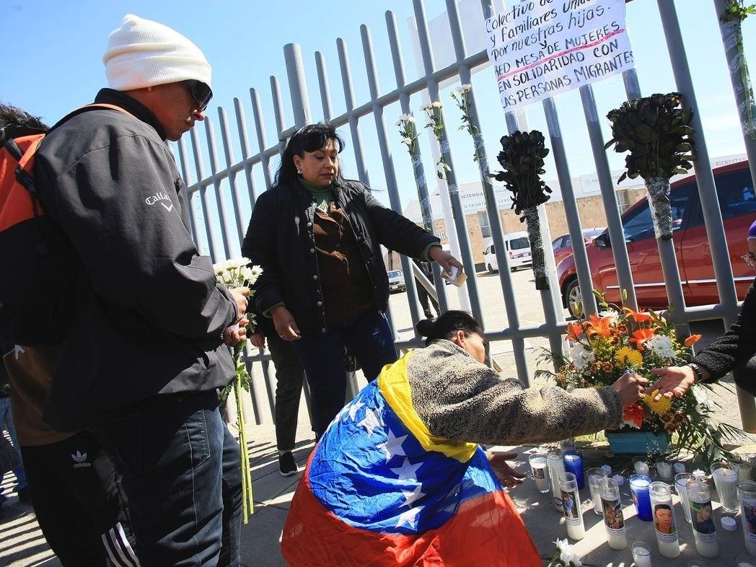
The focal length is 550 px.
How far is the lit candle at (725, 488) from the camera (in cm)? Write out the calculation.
Opposite edges: (722, 463), (734, 513)
Real size: about 19.8 cm
Apparent size = sqrt((734 - 722)^2 + (513 - 463)^2) = 51 px
Depth = focal length * real size / apparent size = 550 * 19.8 / 51 = 213.5 cm
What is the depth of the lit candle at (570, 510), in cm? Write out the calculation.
Opposite edges: (565, 472), (576, 541)
Real size: about 27.5 cm
Apparent size = sqrt((576 - 565)^2 + (541 - 472)^2) = 70 px
Depth = focal length * real size / apparent size = 550 * 27.5 / 70 = 216.1 cm
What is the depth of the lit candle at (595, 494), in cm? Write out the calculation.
Opposite edges: (599, 468), (596, 513)
Real size: about 19.1 cm
Apparent size = sqrt((599 - 596)^2 + (513 - 468)^2) = 45 px
Depth = focal length * real size / apparent size = 550 * 19.1 / 45 = 233.4 cm
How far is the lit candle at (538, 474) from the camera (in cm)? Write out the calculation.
Opposite edges: (536, 454), (542, 493)
Real size: about 18.7 cm
Apparent size = sqrt((542 - 536)^2 + (493 - 454)^2) = 39 px
Depth = focal length * real size / apparent size = 550 * 18.7 / 39 = 263.7 cm
